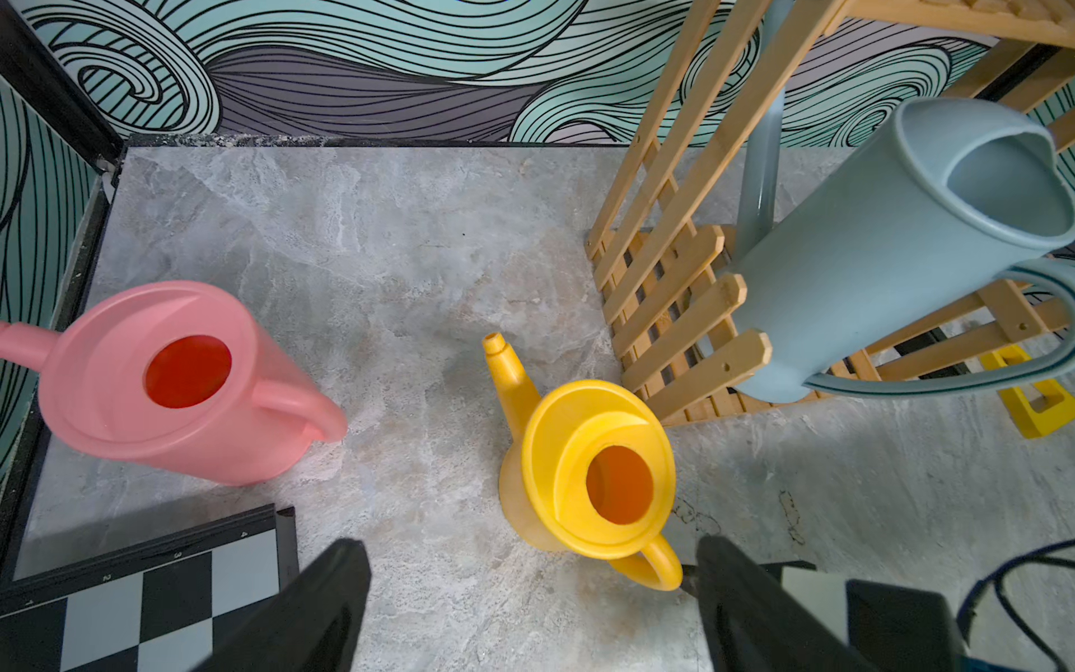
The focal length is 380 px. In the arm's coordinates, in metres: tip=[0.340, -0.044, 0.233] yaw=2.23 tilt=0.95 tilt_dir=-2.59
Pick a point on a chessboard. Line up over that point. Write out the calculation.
Chessboard: at (140, 610)
Where the gripper would land: (486, 550)
Error right in the picture ~ -0.201 m
Error up in the picture ~ -0.029 m
Picture right, in the arm's axes = (cos(yaw), sin(yaw)) = (cos(2.23), sin(2.23)) = (-0.612, 0.790)
Picture up, in the arm's axes = (-sin(yaw), cos(yaw)) = (-0.790, -0.612)
Move = error right * picture right + error up * picture up = -0.201 * (-0.612, 0.790) + (-0.029) * (-0.790, -0.612) = (0.146, -0.141) m
New position = tip + move = (0.340, -0.044) + (0.146, -0.141) = (0.486, -0.185) m
Length of the move = sqrt(0.146**2 + (-0.141)**2) = 0.203 m
Already lined up (within 0.02 m)? 0.203 >= 0.02, so no
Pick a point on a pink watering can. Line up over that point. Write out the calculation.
Pink watering can: at (173, 388)
Where the gripper would land: (486, 550)
Error right in the picture ~ -0.184 m
Error up in the picture ~ 0.076 m
Picture right, in the arm's axes = (cos(yaw), sin(yaw)) = (cos(2.23), sin(2.23)) = (-0.612, 0.790)
Picture up, in the arm's axes = (-sin(yaw), cos(yaw)) = (-0.790, -0.612)
Move = error right * picture right + error up * picture up = -0.184 * (-0.612, 0.790) + 0.076 * (-0.790, -0.612) = (0.053, -0.192) m
New position = tip + move = (0.340, -0.044) + (0.053, -0.192) = (0.393, -0.236) m
Length of the move = sqrt(0.053**2 + (-0.192)**2) = 0.199 m
Already lined up (within 0.02 m)? 0.199 >= 0.02, so no
